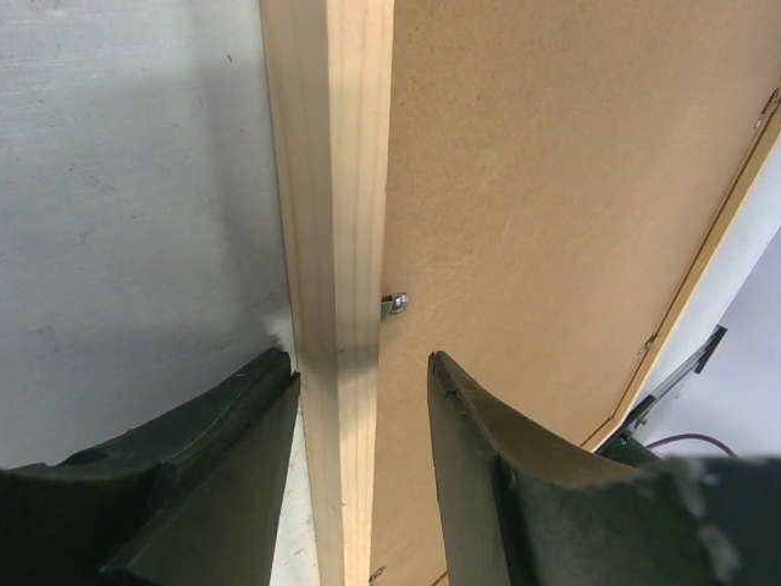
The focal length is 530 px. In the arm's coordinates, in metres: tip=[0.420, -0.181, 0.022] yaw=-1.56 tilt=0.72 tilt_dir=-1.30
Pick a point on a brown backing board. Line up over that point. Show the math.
Brown backing board: pixel (576, 104)
Going straight down, the gripper lands at: (356, 359)
Gap right in the image ~ 0.101 m
Gap up in the image ~ 0.045 m
Image right, in the arm's axes = (cos(yaw), sin(yaw)) = (cos(-1.56), sin(-1.56)) = (0.011, -1.000)
Image up, in the arm's axes = (-sin(yaw), cos(yaw)) = (1.000, 0.011)
Move = gap right * image right + gap up * image up = 0.101 * (0.011, -1.000) + 0.045 * (1.000, 0.011) = (0.046, -0.101) m
Goal = tip + move = (0.420, -0.181) + (0.046, -0.101) = (0.466, -0.282) m
Distance to move = sqrt(0.046**2 + (-0.101)**2) = 0.111 m
Already lined up (within 0.02 m)? 0.111 >= 0.02, so no
